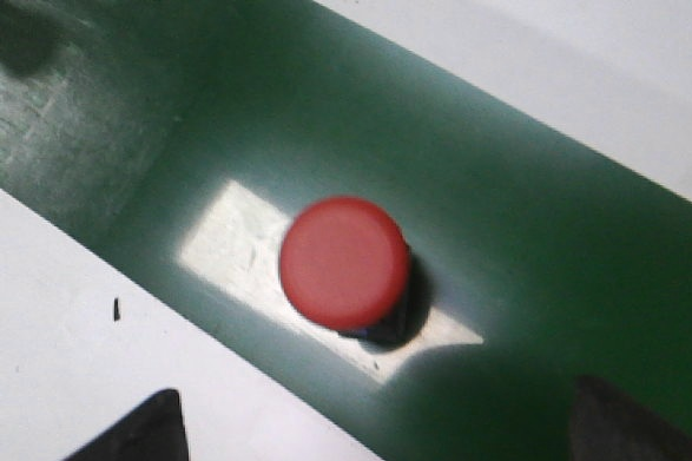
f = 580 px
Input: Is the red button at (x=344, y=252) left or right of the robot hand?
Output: From what I can see, left.
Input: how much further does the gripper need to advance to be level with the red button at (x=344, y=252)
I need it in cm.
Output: Close to 5.4cm.
